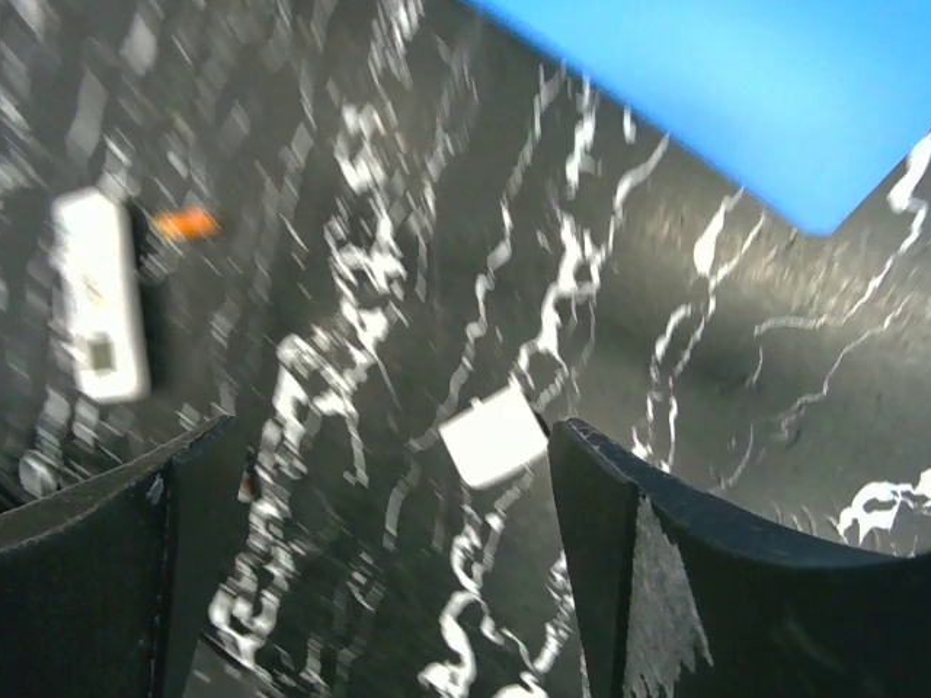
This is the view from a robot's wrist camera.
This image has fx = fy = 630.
**How far must the end effector move forward until its tips are level with the orange battery located at (191, 224)? Answer in millimeters. Leave out the unit.**
231

**sideways offset the orange battery located at (191, 224) vs gripper
Answer in millimeters.**
134 to the left

